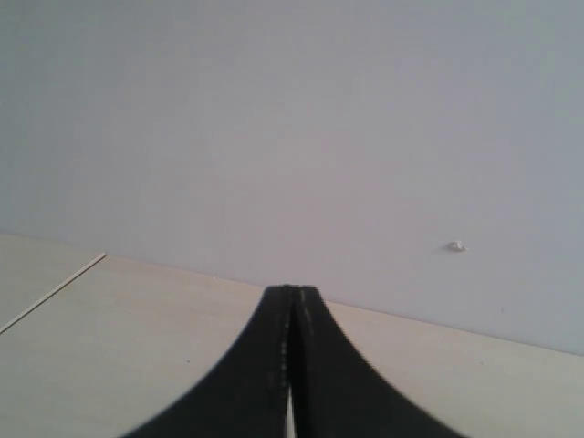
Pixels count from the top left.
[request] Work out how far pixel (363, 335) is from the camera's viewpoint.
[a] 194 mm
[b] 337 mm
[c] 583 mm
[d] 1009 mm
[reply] [c]
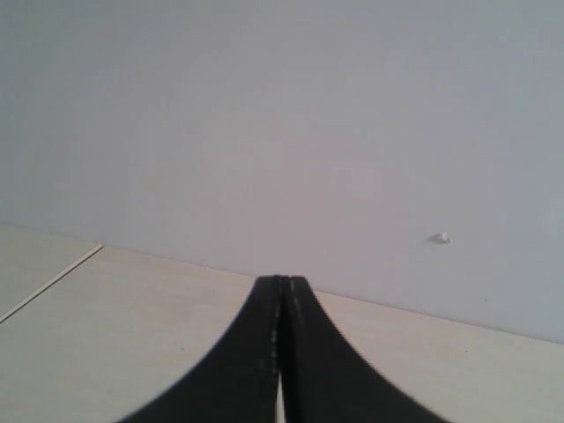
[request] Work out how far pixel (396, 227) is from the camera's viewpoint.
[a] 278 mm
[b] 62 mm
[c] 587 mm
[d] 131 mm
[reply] [c]
